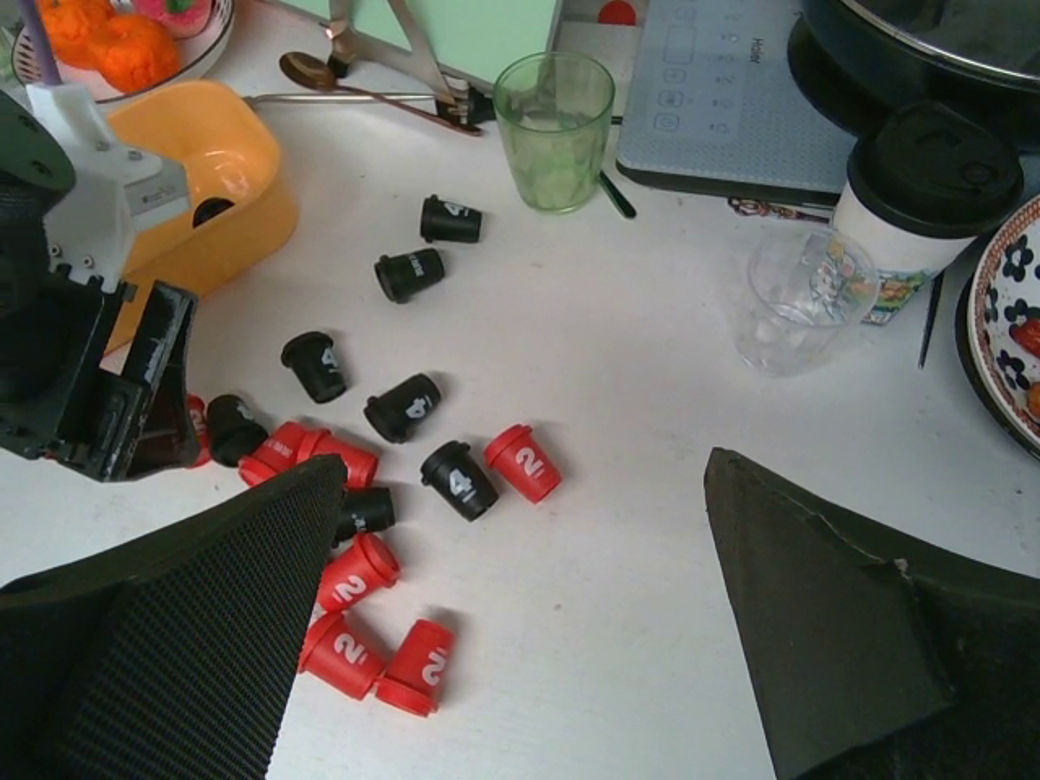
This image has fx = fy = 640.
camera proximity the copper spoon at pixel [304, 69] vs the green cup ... The green cup.
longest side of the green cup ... 109 mm.
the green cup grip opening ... 72 mm.
